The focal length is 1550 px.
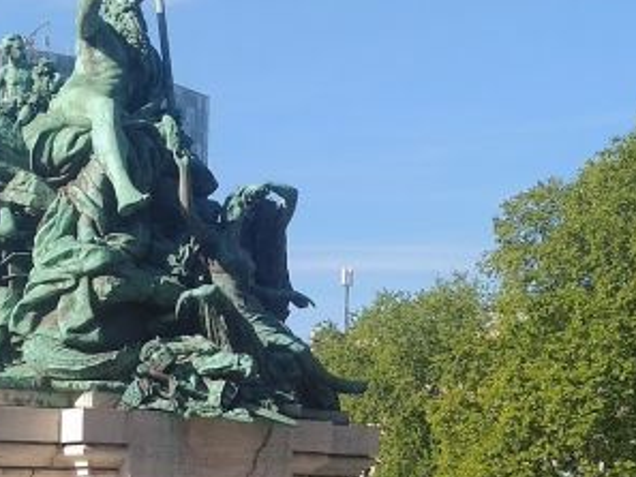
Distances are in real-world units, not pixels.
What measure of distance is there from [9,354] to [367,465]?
257cm

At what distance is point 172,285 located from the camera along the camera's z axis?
1028 centimetres

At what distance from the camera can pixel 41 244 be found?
1056cm

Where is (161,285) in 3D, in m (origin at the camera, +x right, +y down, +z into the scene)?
(-1.04, 0.31, 10.21)

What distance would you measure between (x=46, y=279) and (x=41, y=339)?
1.77 feet

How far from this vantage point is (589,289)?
33.8 meters

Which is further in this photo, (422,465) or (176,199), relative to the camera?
(422,465)

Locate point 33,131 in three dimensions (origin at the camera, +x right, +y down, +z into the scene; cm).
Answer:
(-207, -78, 1114)

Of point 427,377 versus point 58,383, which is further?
point 427,377

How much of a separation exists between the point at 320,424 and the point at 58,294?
193cm

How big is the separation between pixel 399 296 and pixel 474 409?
557 inches

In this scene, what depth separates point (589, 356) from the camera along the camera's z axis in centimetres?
3063

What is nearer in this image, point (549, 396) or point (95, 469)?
point (95, 469)

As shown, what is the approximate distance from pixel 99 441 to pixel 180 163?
2.56 meters

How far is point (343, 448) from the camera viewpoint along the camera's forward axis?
33.9 ft

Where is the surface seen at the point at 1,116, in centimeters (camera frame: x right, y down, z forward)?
(-238, -92, 1151)

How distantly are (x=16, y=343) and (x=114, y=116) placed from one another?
70.3 inches

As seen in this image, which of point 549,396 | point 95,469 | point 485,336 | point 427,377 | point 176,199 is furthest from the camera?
point 427,377

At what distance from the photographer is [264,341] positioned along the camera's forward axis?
1027cm

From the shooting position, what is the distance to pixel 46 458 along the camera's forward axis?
9202mm

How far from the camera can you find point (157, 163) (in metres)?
11.0

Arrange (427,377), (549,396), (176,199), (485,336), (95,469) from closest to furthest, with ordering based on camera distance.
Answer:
(95,469), (176,199), (549,396), (485,336), (427,377)

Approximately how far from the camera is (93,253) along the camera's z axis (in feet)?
32.8
